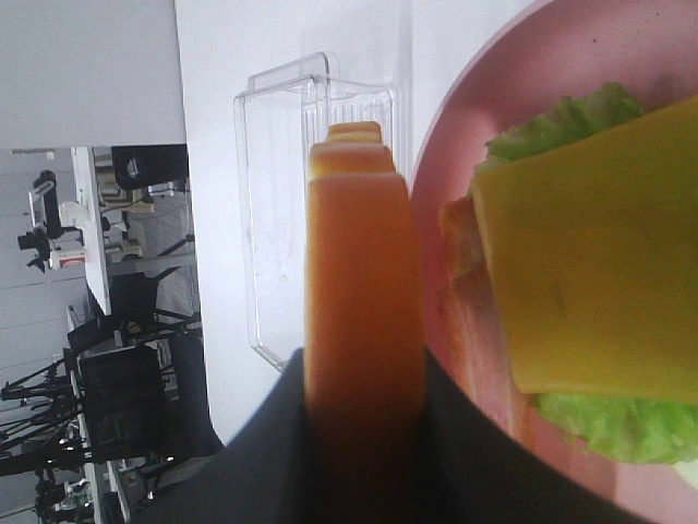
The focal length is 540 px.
- How much distance lies between point (49, 352) and point (183, 257), point to point? Give it in m.
- Close to 1.8 m.
- What distance is point (45, 460) from the camera at? Give it in m.
- That's 2.7 m.
- Work out how far point (201, 442) is from the camera's viewpoint. Give it in m.
- That's 2.2 m.
- How far does the camera sit from point (295, 99)? Give it in m.
- Around 0.4 m.
